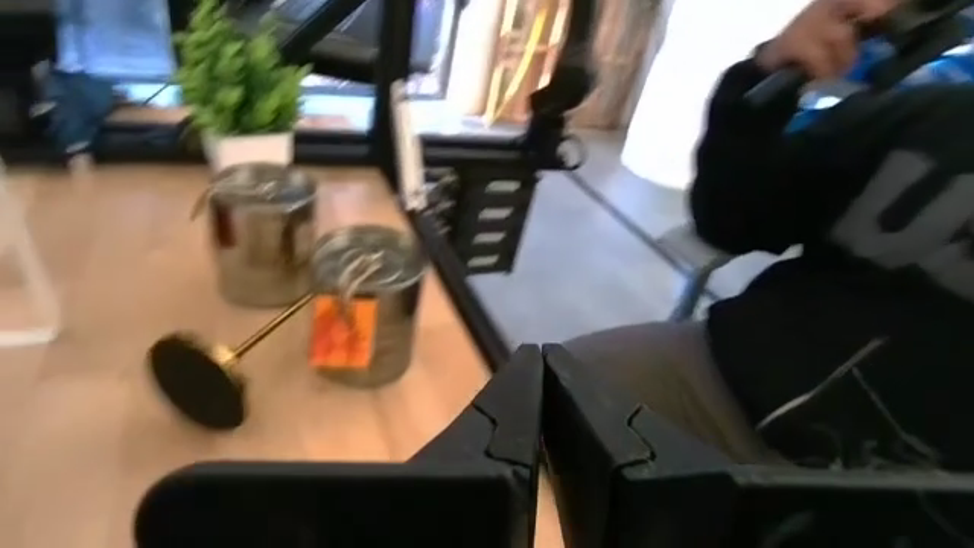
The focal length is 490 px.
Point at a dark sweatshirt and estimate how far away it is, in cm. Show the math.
Pixel: (849, 189)
Endpoints: (832, 108), (832, 458)
Size in pixels = 458 - 108 = 350 px
Physical size ~ 40.8 cm
Depth = focal length * physical size / size in pixels = 490 * 40.8 / 350 = 57.1 cm
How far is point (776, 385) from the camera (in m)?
0.624
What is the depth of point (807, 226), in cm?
63.4
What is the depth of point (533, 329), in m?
1.788
